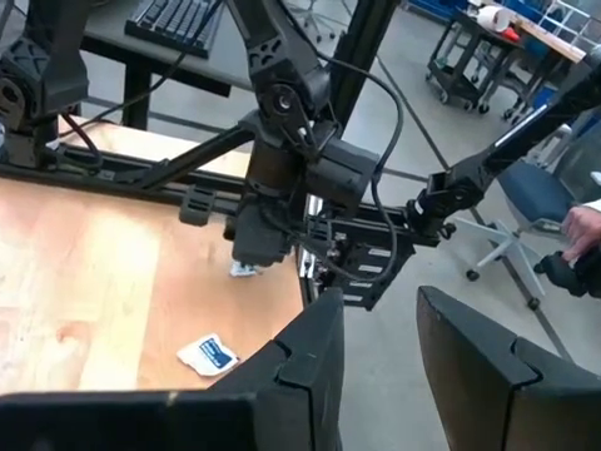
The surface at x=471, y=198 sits 2ft from the camera.
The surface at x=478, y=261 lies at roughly 7ft from the camera.
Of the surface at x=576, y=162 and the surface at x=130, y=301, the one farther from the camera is the surface at x=576, y=162.
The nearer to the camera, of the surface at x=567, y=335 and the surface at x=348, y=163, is the surface at x=348, y=163.
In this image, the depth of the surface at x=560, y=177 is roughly 7ft.
